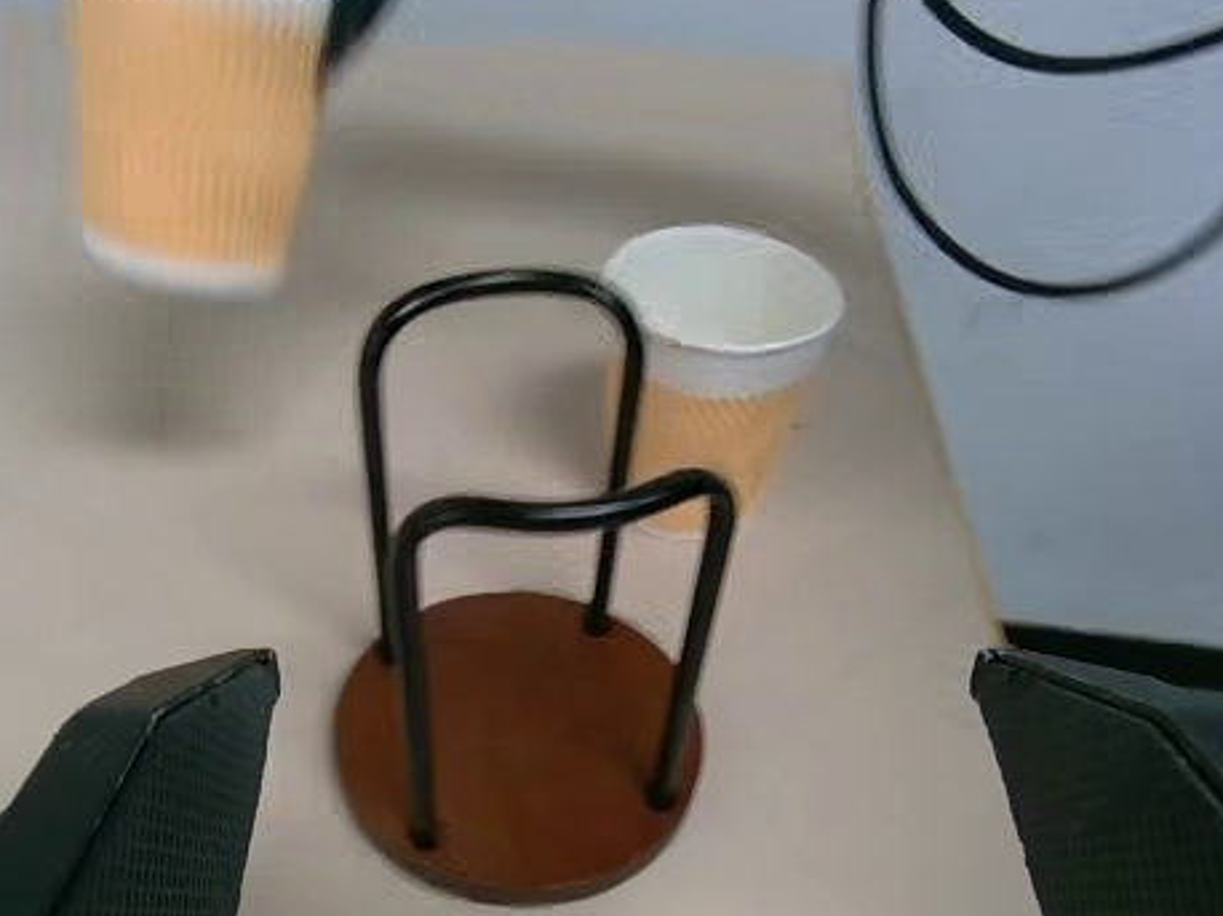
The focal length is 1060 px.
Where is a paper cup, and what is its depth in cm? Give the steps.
Location: (193, 52)
Opposite edges: (76, 128), (313, 128)
Size in pixels = 313 − 76 = 237 px
True size ≈ 6.3 cm
Distance = focal length × true size ÷ size in pixels = 1060 × 6.3 ÷ 237 = 28.2 cm
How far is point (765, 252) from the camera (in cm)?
33.7
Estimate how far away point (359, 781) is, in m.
0.288
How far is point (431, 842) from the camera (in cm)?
26.9
